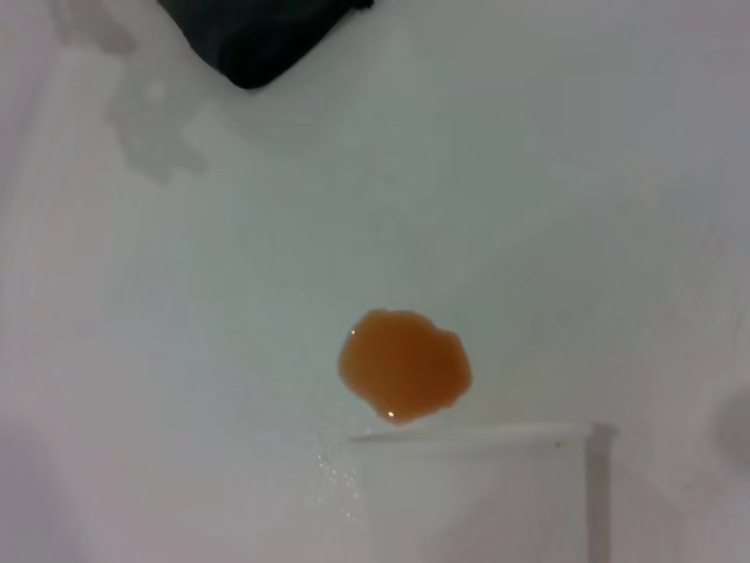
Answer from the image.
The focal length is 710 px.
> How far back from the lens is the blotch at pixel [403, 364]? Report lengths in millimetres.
263 millimetres
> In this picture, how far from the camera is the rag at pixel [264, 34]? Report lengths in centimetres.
28.6 centimetres
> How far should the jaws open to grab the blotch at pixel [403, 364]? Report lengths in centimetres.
4.7 centimetres
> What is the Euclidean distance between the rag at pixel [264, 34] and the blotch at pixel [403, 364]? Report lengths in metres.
0.143 metres
